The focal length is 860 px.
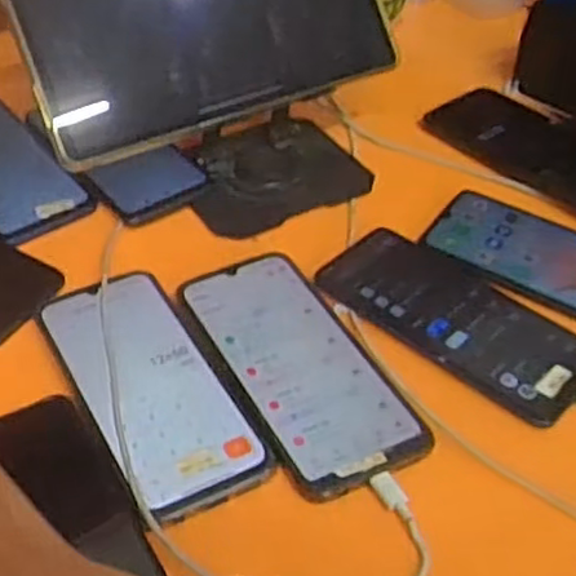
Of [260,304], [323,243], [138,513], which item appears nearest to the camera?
[138,513]

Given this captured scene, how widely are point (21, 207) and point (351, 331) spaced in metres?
0.244

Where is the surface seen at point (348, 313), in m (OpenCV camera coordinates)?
(0.036, 0.016, 0.531)

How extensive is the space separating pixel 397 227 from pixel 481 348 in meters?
0.119

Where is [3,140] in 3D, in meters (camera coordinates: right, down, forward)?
(-0.216, -0.112, 0.638)

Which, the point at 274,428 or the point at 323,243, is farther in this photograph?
the point at 323,243

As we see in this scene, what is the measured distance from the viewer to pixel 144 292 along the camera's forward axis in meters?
0.523

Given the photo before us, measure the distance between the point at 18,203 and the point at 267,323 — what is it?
0.206m

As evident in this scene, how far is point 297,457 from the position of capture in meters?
0.448

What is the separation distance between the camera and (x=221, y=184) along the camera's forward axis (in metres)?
0.619

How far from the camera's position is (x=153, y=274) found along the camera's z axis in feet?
1.771

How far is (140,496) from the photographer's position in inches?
16.59

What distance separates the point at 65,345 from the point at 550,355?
27.7 cm

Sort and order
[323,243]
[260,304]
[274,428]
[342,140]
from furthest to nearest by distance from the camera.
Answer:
[342,140] > [323,243] > [260,304] > [274,428]

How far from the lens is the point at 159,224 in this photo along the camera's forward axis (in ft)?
1.928

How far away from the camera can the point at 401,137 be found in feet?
2.284

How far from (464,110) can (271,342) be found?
31.9 centimetres

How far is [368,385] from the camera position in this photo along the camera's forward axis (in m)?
0.484

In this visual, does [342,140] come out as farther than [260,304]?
Yes

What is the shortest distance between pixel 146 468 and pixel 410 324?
180 millimetres

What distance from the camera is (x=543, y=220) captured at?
0.587 m

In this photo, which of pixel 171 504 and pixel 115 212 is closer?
pixel 171 504

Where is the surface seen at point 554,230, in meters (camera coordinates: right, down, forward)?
(0.171, -0.037, 0.577)
